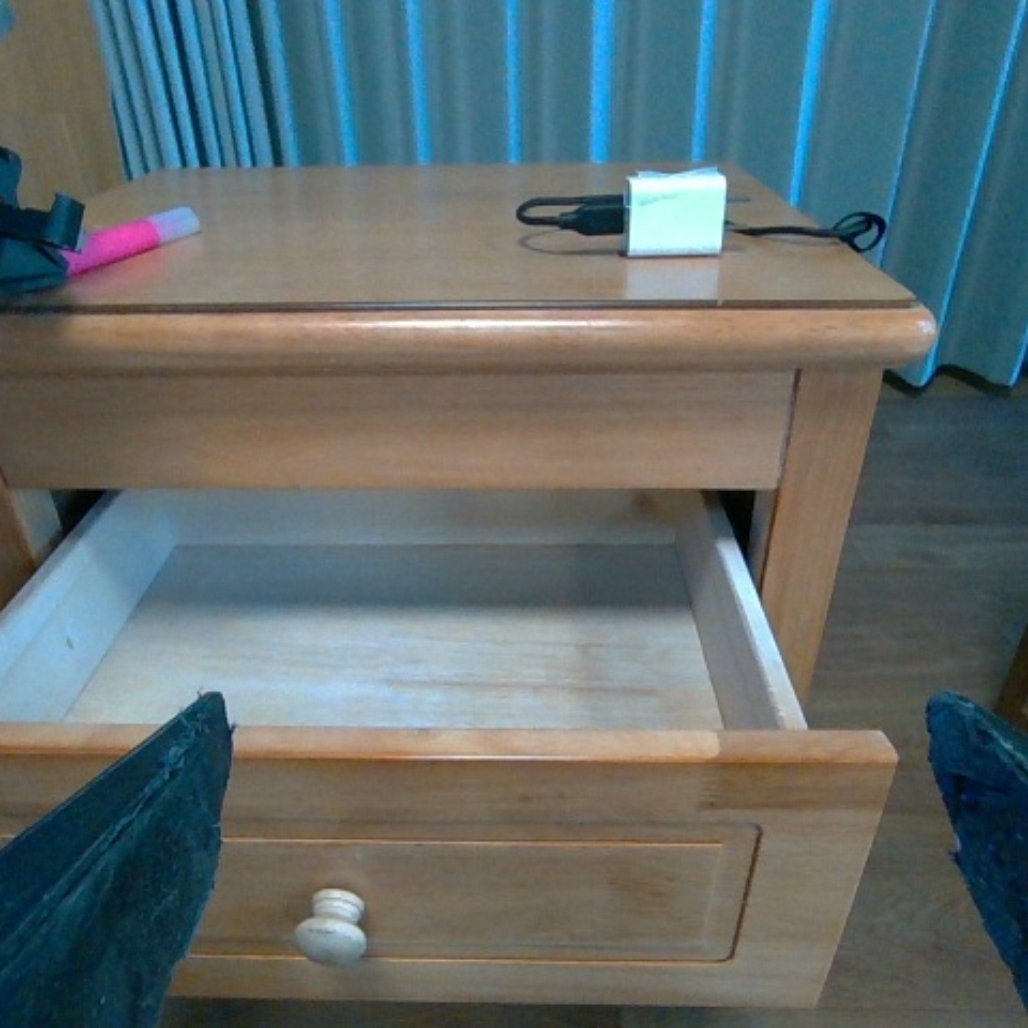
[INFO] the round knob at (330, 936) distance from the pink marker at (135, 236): 360 millimetres.
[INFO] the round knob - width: 20 millimetres.
